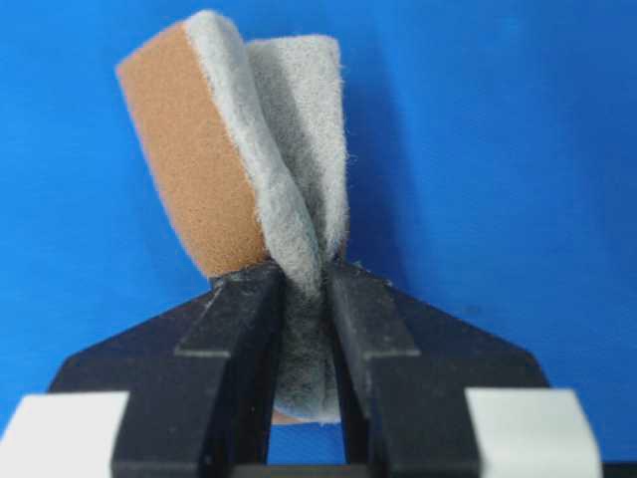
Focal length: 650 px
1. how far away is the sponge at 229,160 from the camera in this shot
157 millimetres
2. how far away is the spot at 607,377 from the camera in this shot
190 millimetres
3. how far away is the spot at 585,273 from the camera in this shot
193 millimetres
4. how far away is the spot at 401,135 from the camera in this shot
197 millimetres
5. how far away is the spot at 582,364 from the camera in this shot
190 millimetres
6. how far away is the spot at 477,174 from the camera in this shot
197 millimetres
